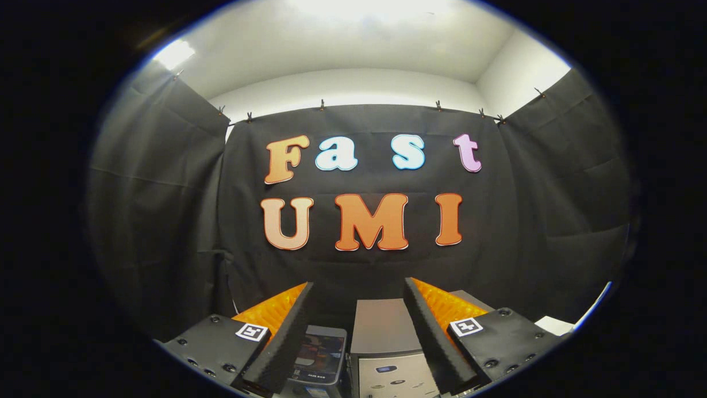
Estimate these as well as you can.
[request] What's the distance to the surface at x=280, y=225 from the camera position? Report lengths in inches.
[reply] 39.5 inches
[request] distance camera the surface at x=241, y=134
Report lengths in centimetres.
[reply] 116.3 centimetres
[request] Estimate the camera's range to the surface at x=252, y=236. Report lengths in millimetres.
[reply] 1004 millimetres
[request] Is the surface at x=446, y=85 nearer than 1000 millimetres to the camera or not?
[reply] no
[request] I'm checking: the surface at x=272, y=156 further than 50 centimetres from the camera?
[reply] yes
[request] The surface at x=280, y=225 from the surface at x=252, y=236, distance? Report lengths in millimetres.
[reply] 216 millimetres
